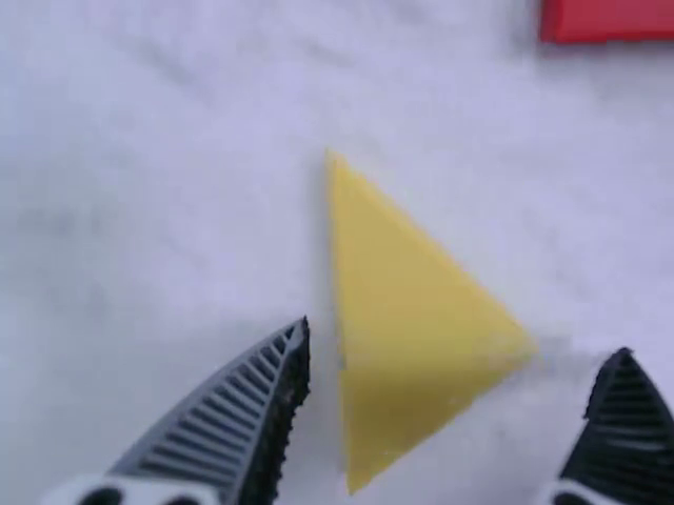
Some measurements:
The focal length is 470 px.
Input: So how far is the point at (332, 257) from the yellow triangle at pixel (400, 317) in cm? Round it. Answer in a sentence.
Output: The Euclidean distance from the point at (332, 257) to the yellow triangle at pixel (400, 317) measures 2 cm.
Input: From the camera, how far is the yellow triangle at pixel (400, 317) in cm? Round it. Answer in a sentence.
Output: The photo places the yellow triangle at pixel (400, 317) at a depth of 12 cm.
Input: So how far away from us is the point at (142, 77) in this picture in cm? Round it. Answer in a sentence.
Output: The point at (142, 77) sits 11 cm from the camera.
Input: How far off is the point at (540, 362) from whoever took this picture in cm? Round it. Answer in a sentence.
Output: The camera sees the point at (540, 362) at a depth of 13 cm.
